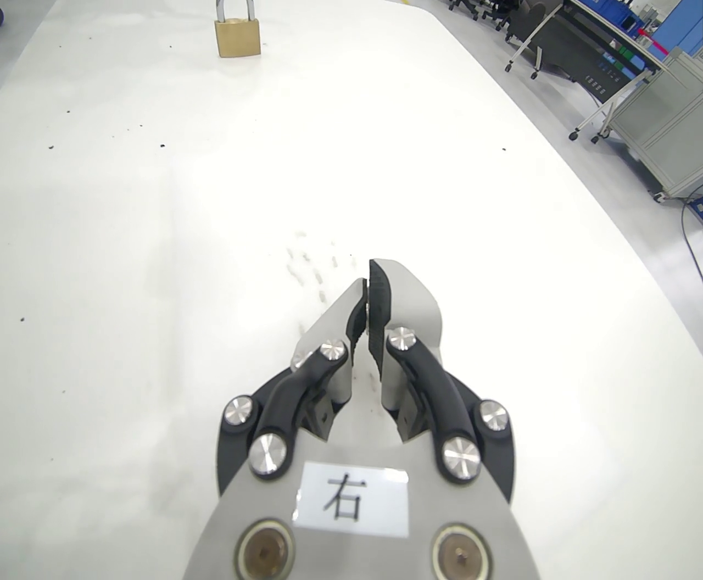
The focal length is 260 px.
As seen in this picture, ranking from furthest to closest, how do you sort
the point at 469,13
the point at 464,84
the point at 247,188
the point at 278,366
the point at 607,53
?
the point at 469,13
the point at 607,53
the point at 464,84
the point at 247,188
the point at 278,366

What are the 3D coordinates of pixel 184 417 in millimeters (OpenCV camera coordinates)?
(-85, 70, 121)

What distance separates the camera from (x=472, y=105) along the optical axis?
33.4 cm

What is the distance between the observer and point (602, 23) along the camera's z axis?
177.1cm

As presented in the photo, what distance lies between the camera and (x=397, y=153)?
0.833ft

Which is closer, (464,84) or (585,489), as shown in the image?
(585,489)

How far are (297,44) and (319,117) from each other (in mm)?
157

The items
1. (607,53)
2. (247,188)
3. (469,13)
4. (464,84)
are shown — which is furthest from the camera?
(469,13)

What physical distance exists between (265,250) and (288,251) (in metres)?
0.015

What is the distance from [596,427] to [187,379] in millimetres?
258

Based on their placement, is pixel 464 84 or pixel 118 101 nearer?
pixel 118 101

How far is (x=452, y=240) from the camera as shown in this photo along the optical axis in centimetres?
21.5

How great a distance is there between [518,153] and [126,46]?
1.536 ft

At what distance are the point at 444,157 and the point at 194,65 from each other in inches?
11.20

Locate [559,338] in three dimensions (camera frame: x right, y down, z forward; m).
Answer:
(0.154, 0.048, 0.194)

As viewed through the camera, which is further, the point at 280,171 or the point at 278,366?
the point at 280,171

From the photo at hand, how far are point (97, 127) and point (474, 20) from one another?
476.9 centimetres

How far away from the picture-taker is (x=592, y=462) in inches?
6.08

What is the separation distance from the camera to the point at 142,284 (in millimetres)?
146

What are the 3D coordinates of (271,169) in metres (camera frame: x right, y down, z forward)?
(-0.070, -0.086, 0.209)

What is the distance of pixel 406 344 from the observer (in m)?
0.081

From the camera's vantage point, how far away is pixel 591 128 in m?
2.340

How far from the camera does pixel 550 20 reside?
7.163 feet
